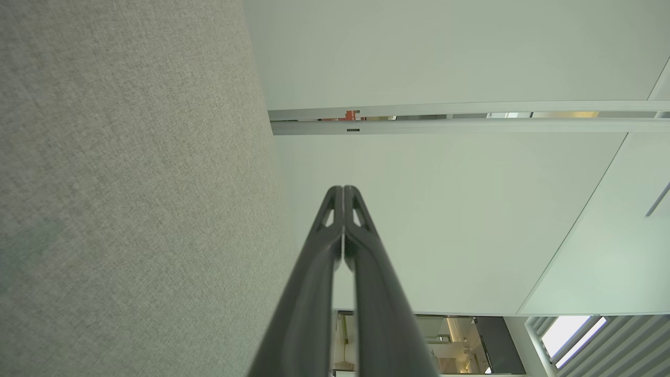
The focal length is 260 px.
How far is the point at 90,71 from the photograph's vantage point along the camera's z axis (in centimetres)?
12.9

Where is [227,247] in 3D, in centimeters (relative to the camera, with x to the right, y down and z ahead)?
(-11.0, 6.8, 25.9)

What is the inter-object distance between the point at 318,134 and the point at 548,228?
0.882m

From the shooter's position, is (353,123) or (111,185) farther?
(353,123)

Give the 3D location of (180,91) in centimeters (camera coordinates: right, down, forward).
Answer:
(-12.1, -7.0, 19.6)

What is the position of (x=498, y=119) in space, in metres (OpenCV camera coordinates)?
(0.439, -0.165, 0.686)

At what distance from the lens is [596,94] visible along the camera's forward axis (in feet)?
2.049

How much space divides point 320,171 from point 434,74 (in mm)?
406

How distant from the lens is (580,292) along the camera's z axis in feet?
3.673

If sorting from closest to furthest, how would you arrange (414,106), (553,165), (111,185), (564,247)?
(111,185) → (414,106) → (553,165) → (564,247)

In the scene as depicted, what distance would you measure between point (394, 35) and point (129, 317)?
0.641 m

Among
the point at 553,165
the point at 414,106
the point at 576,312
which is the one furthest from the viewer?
the point at 576,312

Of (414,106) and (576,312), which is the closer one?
(414,106)

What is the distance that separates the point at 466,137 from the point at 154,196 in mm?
737

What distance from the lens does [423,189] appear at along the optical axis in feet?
2.660

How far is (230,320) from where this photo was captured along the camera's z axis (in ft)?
0.855

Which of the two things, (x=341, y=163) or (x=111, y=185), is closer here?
(x=111, y=185)

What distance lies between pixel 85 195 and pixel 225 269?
0.494 ft

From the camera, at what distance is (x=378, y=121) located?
70.0 centimetres

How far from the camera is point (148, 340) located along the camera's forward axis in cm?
16.4

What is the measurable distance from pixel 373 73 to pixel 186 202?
21.41 inches

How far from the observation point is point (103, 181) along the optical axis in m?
0.137

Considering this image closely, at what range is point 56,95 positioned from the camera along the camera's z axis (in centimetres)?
11.4
